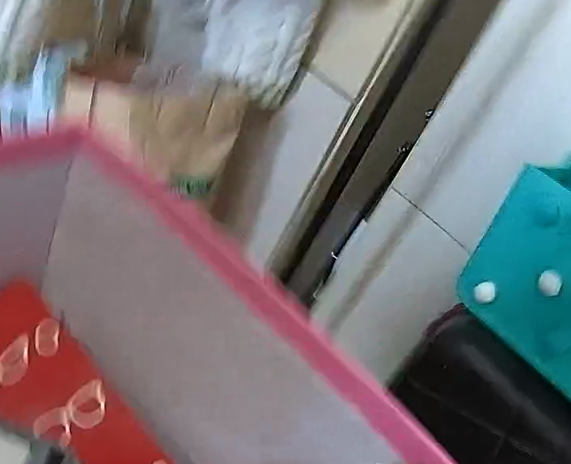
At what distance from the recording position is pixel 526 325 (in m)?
0.677

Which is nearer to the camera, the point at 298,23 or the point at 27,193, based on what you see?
the point at 27,193

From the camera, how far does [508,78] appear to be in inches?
31.85

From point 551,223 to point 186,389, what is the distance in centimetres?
53.1

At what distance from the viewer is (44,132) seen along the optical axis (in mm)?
209

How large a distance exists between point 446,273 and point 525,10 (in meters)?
0.428

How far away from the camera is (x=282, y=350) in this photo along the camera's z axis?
7.38 inches

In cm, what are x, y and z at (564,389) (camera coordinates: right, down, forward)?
(34.5, 17.9, 66.1)

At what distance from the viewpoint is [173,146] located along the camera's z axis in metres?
1.038

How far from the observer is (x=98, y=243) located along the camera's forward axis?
0.227 m

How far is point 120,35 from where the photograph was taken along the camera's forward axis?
1.414 meters

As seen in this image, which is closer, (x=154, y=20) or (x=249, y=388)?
(x=249, y=388)

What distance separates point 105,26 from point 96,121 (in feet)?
1.703

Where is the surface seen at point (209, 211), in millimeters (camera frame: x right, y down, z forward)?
(-148, -41, 1173)

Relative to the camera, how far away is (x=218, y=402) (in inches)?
8.13

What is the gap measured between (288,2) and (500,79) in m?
0.414

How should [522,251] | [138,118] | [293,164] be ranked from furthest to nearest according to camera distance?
[293,164], [138,118], [522,251]

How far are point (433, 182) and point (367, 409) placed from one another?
0.782 m

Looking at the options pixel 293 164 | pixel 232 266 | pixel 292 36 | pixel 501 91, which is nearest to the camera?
pixel 232 266

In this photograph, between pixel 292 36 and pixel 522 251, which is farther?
pixel 292 36

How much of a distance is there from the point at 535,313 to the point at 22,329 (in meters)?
0.593

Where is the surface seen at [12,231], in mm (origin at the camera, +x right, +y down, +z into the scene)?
(-107, -3, 221)

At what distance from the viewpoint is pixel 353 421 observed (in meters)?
0.177
